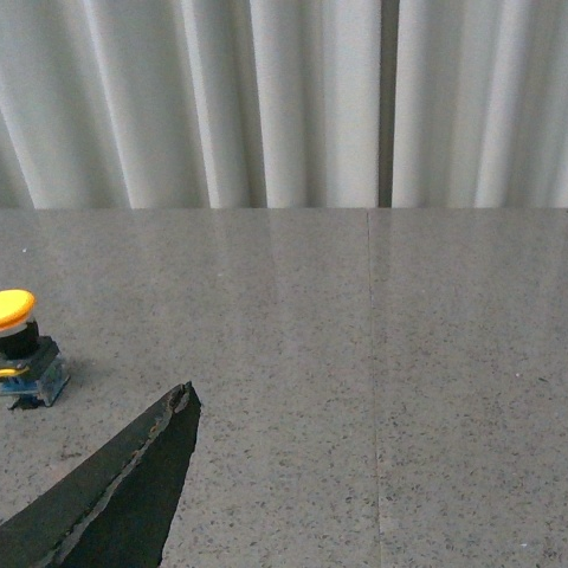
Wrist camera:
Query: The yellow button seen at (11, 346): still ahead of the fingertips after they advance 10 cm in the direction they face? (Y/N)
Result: Y
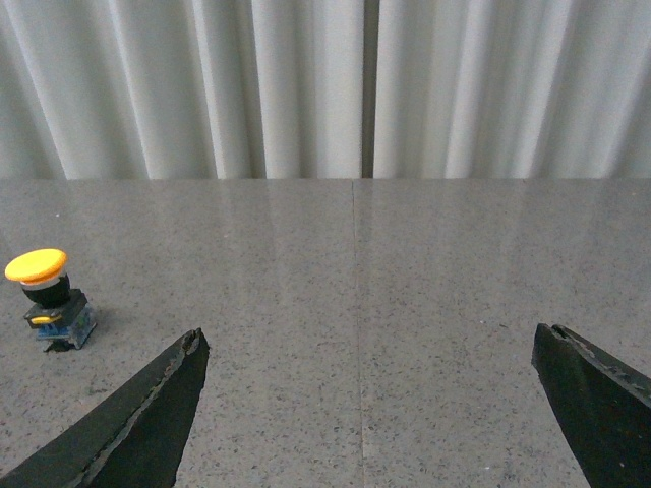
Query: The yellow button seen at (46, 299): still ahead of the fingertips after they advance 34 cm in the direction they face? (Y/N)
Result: N
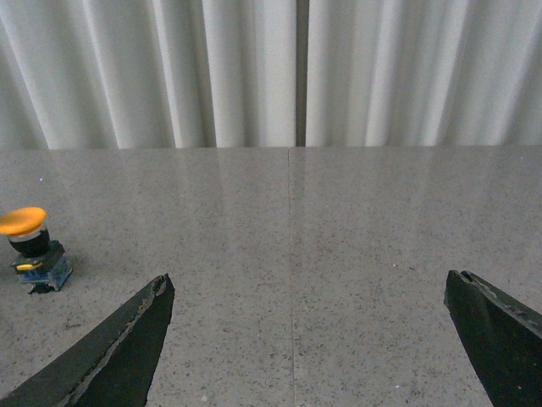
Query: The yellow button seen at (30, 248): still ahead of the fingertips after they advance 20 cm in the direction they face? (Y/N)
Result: N
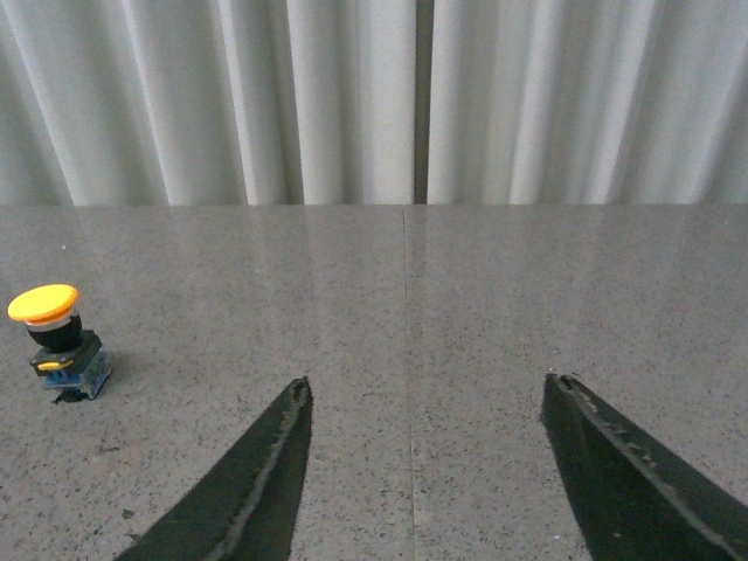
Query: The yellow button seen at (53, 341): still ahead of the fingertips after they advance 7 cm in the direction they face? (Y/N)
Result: Y
